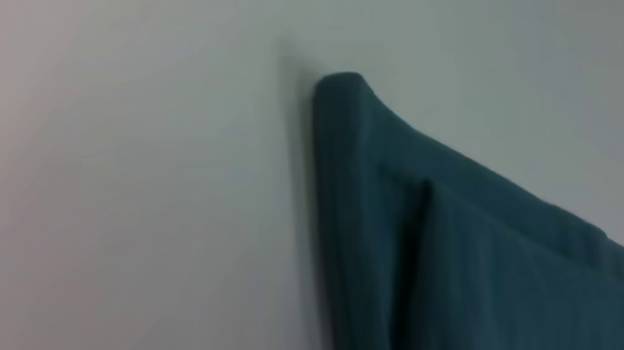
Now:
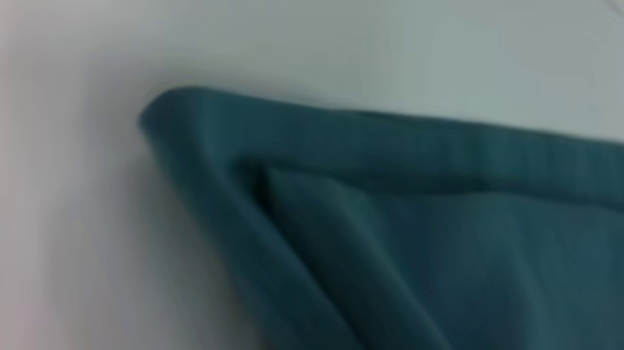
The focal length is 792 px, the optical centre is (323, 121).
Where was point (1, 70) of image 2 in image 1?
[205, 47]
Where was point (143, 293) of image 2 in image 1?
[306, 295]
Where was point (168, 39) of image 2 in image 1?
[328, 62]
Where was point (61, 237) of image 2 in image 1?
[244, 217]
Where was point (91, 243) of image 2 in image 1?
[267, 231]
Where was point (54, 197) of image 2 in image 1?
[239, 176]
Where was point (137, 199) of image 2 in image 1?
[303, 200]
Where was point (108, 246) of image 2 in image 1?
[280, 238]
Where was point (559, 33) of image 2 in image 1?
[614, 154]
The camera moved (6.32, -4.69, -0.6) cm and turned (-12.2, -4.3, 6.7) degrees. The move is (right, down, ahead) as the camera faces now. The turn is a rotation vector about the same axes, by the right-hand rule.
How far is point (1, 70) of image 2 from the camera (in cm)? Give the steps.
In image 1: (205, 47)
Lens distortion: small
Corrected for the turn = (205, 47) rotated by (12.2, 4.3, -6.7) degrees = (243, -116)
Parallax in x = 243 - 1 = 242 px
Pixels from centre = 243 - 323 = -80 px
Depth = (focal length * move right - pixels from centre * move ahead) / parallax = (792 * 6.32 - (-80) * (-0.6)) / 242 = (5005.44 - 48) / 242 = 4957.44 / 242 = 20.5 cm
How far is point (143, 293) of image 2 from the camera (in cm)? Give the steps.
In image 1: (306, 295)
Lens distortion: small
Corrected for the turn = (306, 295) rotated by (12.2, 4.3, -6.7) degrees = (376, 121)
Parallax in x = 376 - 143 = 233 px
Pixels from centre = 376 - 323 = 53 px
Depth = (focal length * move right - pixels from centre * move ahead) / parallax = (792 * 6.32 - 53 * (-0.6)) / 233 = (5005.44 - (-31.8)) / 233 = 5037.24 / 233 = 21.6 cm
